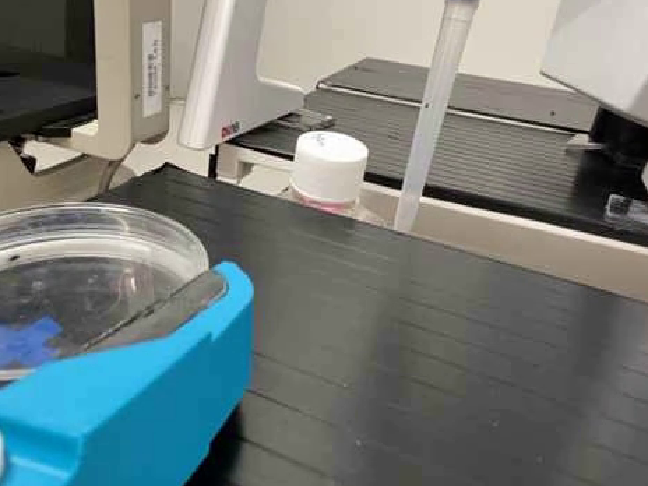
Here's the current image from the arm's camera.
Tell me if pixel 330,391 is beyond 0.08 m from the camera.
yes
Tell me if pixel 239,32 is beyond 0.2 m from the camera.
yes
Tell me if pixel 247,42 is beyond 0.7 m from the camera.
no
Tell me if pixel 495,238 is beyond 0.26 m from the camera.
yes
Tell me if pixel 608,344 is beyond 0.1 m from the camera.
yes
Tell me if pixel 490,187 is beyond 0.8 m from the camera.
no
